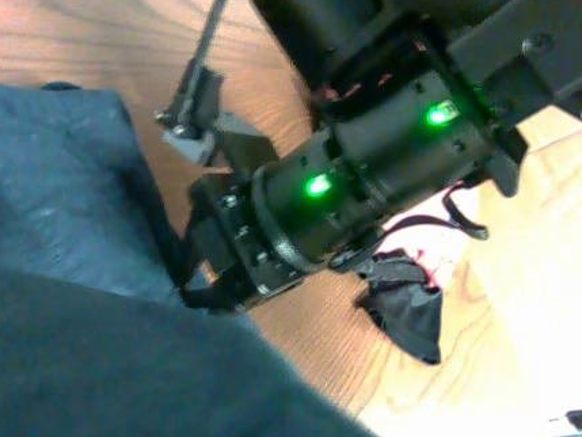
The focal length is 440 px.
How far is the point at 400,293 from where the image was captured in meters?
0.524

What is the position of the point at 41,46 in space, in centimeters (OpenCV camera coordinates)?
(-17.8, -12.3, 29.7)

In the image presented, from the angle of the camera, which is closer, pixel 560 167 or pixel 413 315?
pixel 413 315

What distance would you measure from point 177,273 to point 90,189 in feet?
0.246

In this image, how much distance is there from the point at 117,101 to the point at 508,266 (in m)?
0.666

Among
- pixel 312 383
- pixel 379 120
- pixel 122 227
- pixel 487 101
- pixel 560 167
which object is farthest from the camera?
pixel 560 167

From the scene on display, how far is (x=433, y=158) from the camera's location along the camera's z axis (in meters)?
0.177

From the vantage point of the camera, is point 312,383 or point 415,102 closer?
point 415,102

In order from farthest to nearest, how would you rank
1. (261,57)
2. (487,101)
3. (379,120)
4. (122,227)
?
(261,57)
(122,227)
(379,120)
(487,101)

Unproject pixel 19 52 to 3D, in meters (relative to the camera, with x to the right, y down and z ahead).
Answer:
(-0.185, -0.114, 0.282)

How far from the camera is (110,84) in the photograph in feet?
1.092

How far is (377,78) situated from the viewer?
188 millimetres

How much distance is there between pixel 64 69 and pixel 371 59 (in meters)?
0.235

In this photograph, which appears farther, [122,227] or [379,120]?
[122,227]

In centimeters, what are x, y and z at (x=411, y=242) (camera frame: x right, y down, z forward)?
(14.3, 2.9, 55.0)

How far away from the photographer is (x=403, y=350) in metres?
0.506

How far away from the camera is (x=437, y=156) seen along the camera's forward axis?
17.6cm

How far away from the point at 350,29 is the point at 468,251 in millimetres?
658

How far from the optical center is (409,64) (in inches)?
7.13

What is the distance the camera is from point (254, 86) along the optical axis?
492 mm

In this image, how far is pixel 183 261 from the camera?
0.265m

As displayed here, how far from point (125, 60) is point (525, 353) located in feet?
2.495

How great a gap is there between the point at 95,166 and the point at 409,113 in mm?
195
